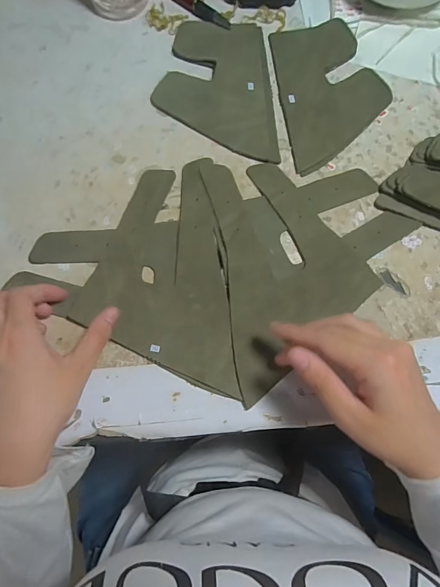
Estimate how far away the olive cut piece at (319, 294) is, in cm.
33.1
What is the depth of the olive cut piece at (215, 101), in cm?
36.4
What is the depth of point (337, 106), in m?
0.365
